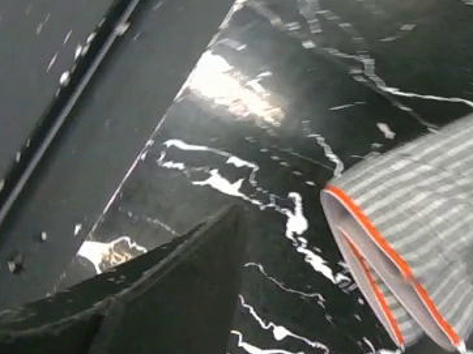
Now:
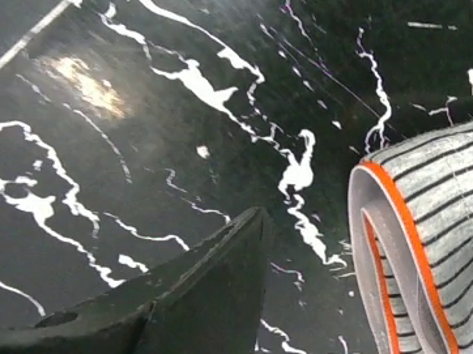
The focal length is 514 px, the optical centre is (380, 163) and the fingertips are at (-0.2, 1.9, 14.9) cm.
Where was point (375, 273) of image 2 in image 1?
[363, 273]
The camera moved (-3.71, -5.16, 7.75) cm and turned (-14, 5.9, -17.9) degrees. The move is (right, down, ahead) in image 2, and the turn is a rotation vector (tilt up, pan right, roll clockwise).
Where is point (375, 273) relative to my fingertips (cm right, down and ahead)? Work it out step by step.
Match in image 1: (363, 273)
Lens distortion: small
With the camera's turn undone = (363, 273) rotated by (14, -5.9, 17.9) degrees = (298, 130)
Shift in y = 130 − 273 = -143 px
Pixels from centre = 130 − 163 = -33 px
Depth = (focal length × move down − pixels from centre × move ahead) / shift = (514 × (-5.16) − (-33) × 7.75) / (-143) = (-2652.24 − (-255.75)) / (-143) = -2396.49 / (-143) = 16.8 cm
Right of the camera = (x − centre x) × depth / focal length = (375 − 380) × 16.8 / 514 = -0.2 cm
Down from the camera = (y − centre y) × depth / focal length = (273 − 163) × 16.8 / 514 = 3.6 cm
Offset = (right, down, depth) − fingertips = (-0.2, 3.6, 16.8) − (-0.2, 1.9, 14.9) = (0.0, 1.7, 1.9) cm
Between the fingers? no
